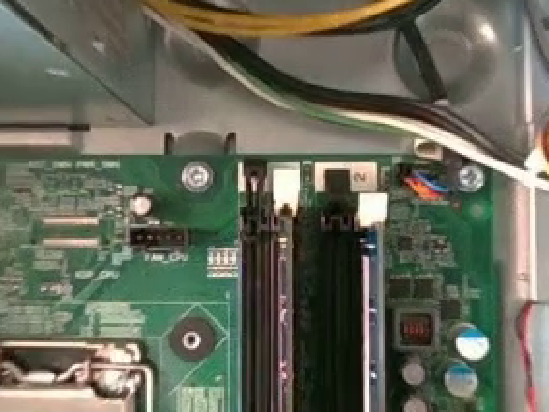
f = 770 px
(1) How far does the motherboard @ <113, 283> lie from the point of view of this shot?
(A) 20.3 centimetres
(B) 10.1 centimetres
(C) 40.8 centimetres
(D) 5.1 centimetres
Solution: A
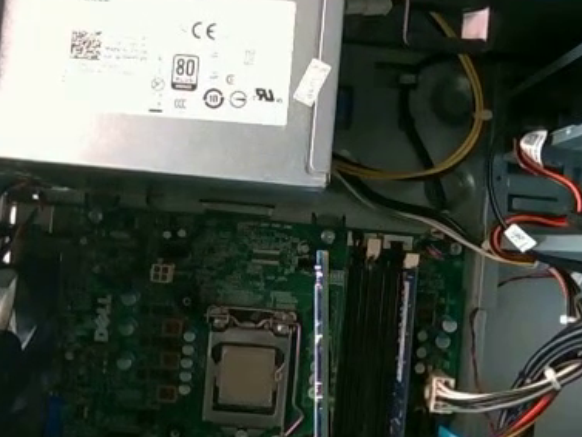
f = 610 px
(2) How far does the CPU socket @ <252, 377> lie from the point of view of this shot?
(A) 16.4 centimetres
(B) 33.6 centimetres
(C) 3.9 centimetres
(D) 8.0 centimetres
Solution: B
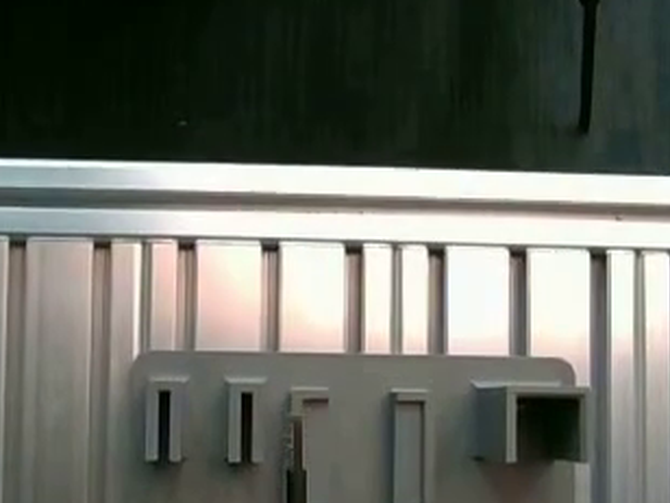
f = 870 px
(3) How far does the point at <627, 5> lie from the point of view of this shot?
(A) 80.1 centimetres
(B) 46.1 centimetres
(C) 139.1 centimetres
Solution: C
